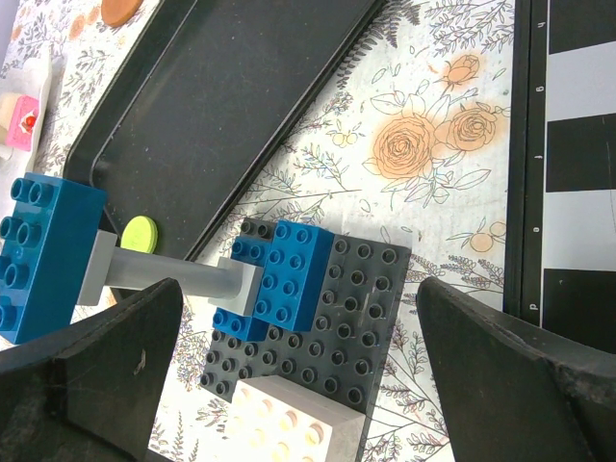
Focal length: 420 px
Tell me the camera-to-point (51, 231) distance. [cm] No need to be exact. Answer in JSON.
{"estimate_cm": 15}
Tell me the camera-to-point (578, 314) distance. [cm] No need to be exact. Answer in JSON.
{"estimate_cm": 18}
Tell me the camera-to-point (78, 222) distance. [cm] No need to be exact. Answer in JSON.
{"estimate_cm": 16}
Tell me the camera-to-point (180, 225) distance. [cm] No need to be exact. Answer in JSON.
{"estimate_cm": 36}
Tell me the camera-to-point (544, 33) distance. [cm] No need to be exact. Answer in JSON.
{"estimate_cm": 21}
